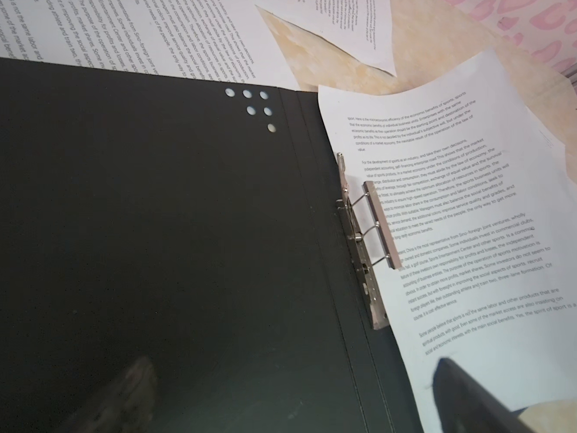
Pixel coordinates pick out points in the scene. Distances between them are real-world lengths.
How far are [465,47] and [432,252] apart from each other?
1.263 feet

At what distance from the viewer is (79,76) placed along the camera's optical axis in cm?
18.6

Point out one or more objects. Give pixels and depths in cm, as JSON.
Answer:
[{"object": "metal clip", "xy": [383, 226], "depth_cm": 21.6}]

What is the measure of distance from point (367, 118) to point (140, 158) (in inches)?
8.39

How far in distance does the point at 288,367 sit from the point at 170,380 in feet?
0.23

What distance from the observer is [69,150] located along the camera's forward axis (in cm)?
17.0

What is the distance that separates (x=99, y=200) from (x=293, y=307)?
13.4cm

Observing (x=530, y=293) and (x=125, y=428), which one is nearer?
(x=125, y=428)

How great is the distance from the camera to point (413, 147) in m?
0.29

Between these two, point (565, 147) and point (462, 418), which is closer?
point (462, 418)

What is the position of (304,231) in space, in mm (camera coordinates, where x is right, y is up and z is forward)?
(12, -10, 222)

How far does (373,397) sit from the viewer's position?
0.20 m

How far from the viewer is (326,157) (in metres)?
0.26

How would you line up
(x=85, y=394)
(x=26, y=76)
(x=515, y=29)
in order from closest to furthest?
(x=85, y=394)
(x=26, y=76)
(x=515, y=29)

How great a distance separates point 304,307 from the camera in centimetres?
20.4

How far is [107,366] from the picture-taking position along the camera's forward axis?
149mm

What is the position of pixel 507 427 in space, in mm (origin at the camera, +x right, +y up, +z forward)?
(48, -43, 65)

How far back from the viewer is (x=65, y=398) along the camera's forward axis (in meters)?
0.14
